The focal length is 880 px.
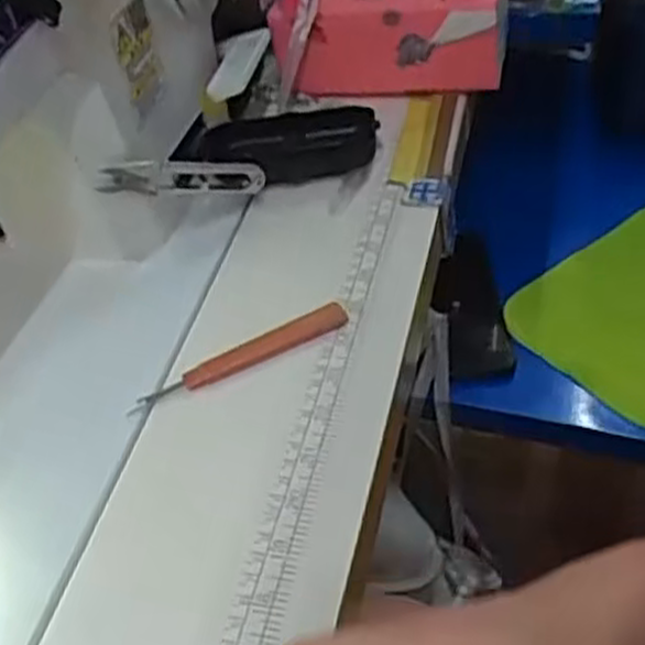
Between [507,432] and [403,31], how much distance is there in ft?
0.96

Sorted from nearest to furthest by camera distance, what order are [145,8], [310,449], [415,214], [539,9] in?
[310,449]
[145,8]
[415,214]
[539,9]

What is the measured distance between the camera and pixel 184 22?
1.746ft

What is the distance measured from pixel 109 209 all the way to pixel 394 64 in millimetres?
238

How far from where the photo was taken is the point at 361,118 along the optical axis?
58.9 centimetres

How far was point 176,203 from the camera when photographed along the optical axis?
532mm

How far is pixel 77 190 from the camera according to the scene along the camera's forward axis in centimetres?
49.9

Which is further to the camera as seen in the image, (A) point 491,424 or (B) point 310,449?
(A) point 491,424

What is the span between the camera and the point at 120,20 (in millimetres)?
474

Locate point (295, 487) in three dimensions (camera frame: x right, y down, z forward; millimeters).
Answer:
(-12, 76, 407)

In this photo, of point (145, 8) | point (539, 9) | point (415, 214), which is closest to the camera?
point (145, 8)

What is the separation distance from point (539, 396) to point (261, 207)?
0.794ft

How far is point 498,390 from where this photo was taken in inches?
24.97

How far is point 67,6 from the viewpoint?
41.9 cm

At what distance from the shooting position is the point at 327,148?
589mm

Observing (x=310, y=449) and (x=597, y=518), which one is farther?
(x=597, y=518)

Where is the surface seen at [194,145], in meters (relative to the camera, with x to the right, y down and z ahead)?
(-0.082, -0.114, 0.574)

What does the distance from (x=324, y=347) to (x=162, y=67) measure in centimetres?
19.7

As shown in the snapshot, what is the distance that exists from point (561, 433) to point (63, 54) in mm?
407

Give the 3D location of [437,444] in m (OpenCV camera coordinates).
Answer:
(0.087, 0.092, 0.662)

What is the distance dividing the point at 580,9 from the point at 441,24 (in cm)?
15.7

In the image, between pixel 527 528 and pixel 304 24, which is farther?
pixel 527 528

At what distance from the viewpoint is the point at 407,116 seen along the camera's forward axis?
2.140 feet
